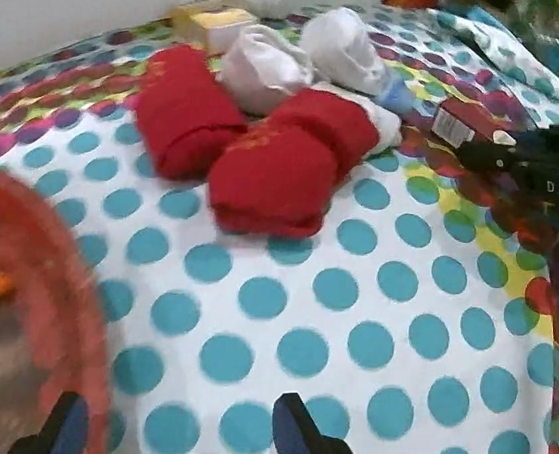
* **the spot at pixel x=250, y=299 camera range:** 19 cm.
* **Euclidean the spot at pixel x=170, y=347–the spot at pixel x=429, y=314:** 13 cm.
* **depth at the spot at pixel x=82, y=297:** 14 cm.
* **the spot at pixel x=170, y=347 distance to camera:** 17 cm.
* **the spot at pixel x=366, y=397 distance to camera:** 17 cm.
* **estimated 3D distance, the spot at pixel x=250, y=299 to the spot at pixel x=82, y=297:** 8 cm.
